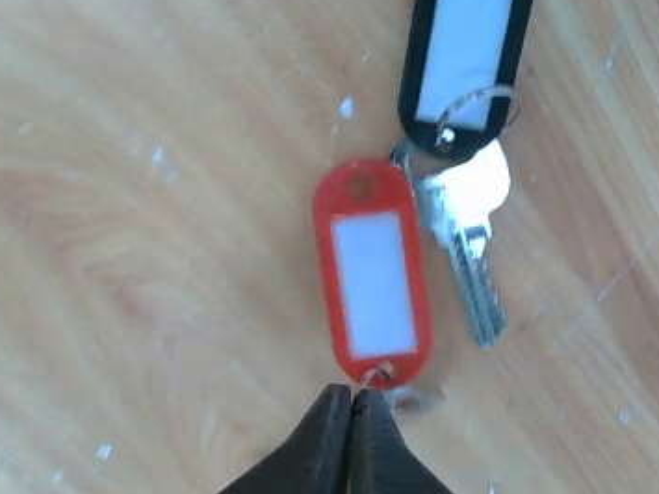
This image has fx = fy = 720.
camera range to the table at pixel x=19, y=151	6.0 inches.
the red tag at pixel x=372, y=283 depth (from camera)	5.9 inches.
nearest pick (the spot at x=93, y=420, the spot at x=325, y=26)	The spot at x=325, y=26.
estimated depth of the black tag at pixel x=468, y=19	5.5 inches.
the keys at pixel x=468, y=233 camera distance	6.2 inches.
